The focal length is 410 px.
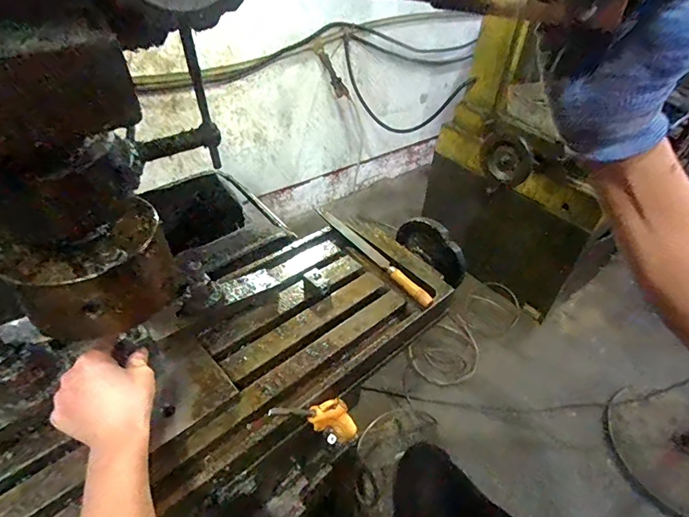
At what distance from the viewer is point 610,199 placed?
0.270m

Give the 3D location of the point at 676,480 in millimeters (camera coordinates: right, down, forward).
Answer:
(1046, 700, 1197)

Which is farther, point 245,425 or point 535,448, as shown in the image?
point 535,448

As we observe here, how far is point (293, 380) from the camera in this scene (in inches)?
19.18

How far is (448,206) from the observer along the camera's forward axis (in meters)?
1.645

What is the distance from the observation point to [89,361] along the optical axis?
39.0 centimetres

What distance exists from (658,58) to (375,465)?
1.131 metres

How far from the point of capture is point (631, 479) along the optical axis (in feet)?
4.019

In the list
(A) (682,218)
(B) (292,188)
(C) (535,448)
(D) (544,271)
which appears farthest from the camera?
(B) (292,188)

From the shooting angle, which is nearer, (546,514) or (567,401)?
(546,514)

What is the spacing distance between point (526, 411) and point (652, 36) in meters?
1.465

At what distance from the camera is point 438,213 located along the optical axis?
1.702m

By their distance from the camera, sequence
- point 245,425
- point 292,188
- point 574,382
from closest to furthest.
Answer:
point 245,425 → point 574,382 → point 292,188

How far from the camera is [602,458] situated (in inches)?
50.24

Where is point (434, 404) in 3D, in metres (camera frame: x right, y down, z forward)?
(0.309, 0.501, 1.370)

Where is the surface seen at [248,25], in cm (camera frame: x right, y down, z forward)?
(-33.7, -82.6, 147.3)

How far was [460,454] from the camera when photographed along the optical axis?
4.203ft

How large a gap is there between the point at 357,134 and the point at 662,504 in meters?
1.946

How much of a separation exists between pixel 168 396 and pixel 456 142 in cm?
153.5

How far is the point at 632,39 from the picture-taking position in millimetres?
195

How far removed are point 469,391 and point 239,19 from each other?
155.0 cm

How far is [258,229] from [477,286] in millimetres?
1346

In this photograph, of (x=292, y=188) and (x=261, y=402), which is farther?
(x=292, y=188)
